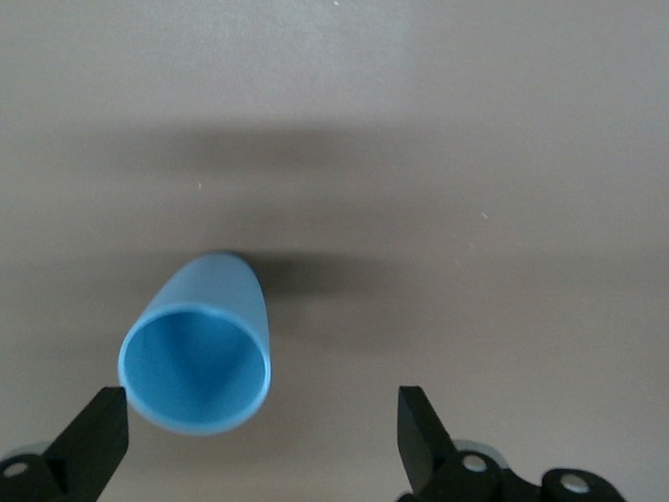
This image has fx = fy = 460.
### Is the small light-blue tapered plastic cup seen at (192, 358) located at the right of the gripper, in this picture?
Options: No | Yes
No

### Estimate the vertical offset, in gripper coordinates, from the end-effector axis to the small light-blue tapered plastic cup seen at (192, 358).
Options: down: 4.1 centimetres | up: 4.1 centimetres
down: 4.1 centimetres

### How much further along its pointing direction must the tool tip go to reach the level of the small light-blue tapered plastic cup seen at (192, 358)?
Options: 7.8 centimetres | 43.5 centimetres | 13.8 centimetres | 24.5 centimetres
13.8 centimetres

